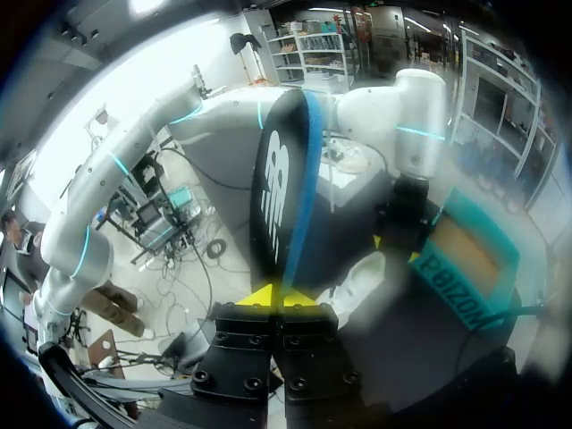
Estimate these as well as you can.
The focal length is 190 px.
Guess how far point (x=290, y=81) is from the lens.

4.031 m

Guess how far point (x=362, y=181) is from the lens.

0.686 m

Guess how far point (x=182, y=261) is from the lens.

1.666 m

